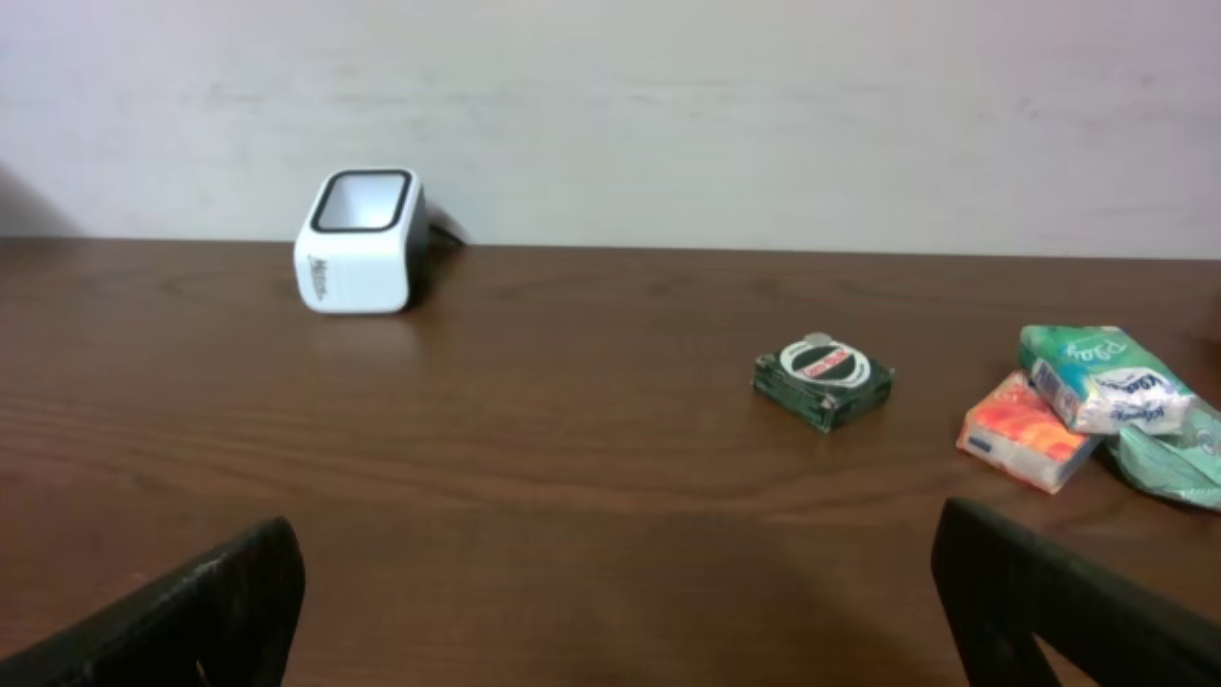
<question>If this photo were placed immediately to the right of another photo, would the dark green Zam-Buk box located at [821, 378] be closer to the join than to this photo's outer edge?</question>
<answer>no</answer>
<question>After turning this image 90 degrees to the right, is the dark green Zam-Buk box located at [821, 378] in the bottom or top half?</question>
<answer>bottom</answer>
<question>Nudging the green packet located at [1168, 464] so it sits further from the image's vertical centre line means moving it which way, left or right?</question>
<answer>right</answer>
